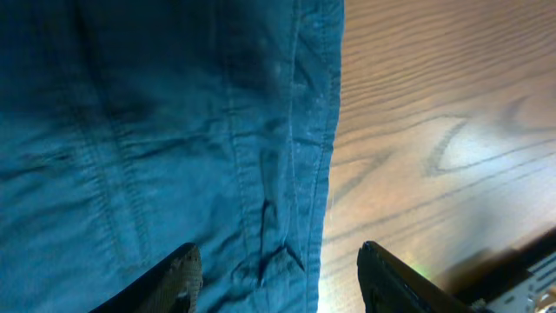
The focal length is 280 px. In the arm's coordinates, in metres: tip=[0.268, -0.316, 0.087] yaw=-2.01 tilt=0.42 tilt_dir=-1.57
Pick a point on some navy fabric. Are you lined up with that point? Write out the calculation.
Navy fabric: at (170, 95)
Spot straight below the gripper: (222, 169)
Error right in the image ≈ -0.027 m
Error up in the image ≈ 0.048 m
Image right, in the arm's axes = (cos(yaw), sin(yaw)) = (cos(-2.01), sin(-2.01)) = (-0.425, -0.905)
Image up, in the arm's axes = (-sin(yaw), cos(yaw)) = (0.905, -0.425)
Move = error right × image right + error up × image up = -0.027 × (-0.425, -0.905) + 0.048 × (0.905, -0.425) = (0.055, 0.004) m
Goal = tip + move = (0.268, -0.316) + (0.055, 0.004) = (0.323, -0.312) m
Length of the move = √(0.055² + 0.004²) = 0.055 m
Lined up (within 0.02 m)? 0.055 ≥ 0.02, so no
